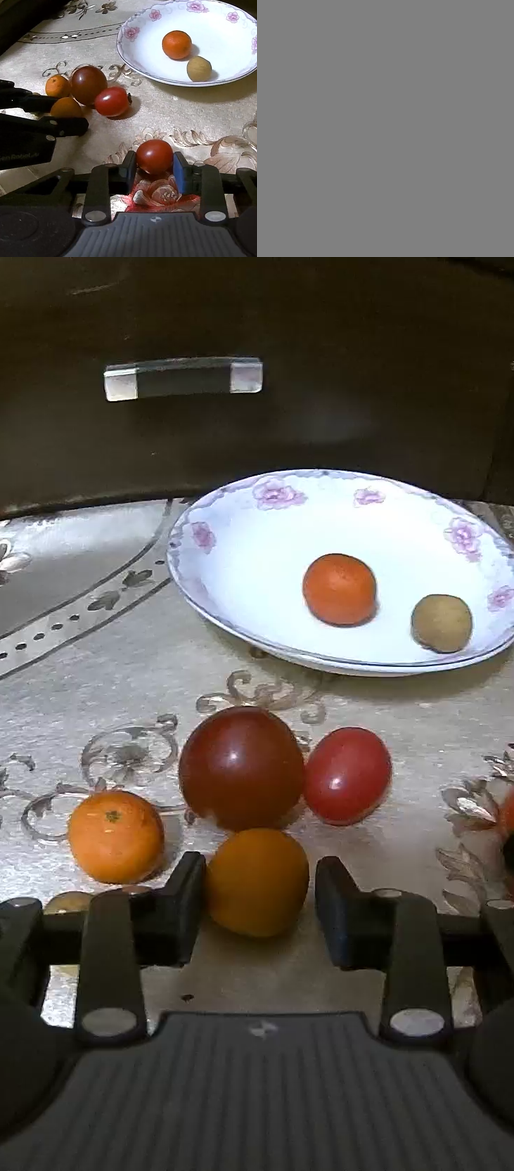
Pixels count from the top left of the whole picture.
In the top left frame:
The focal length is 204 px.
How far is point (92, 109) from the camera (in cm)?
21.7
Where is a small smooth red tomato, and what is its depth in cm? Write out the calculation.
Pixel: (154, 157)
Endpoints: (154, 139), (154, 175)
Apparent size = 175 - 139 = 36 px
Real size ≈ 2.6 cm
Distance from the camera = focal length * real size / apparent size = 204 * 2.6 / 36 = 14.7 cm
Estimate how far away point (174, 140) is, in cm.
18.4
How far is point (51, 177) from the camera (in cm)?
7.8
